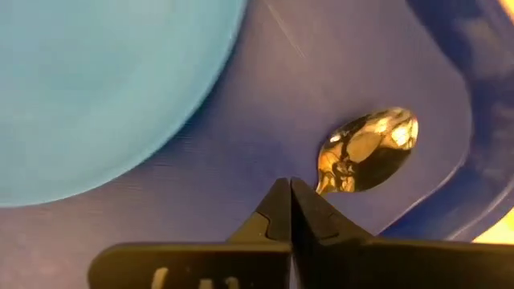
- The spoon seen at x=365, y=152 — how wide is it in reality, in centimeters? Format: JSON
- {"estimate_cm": 3.4}
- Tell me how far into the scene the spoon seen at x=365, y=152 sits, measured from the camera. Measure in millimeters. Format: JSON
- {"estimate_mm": 128}
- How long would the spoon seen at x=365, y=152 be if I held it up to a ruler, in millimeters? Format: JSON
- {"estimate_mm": 53}
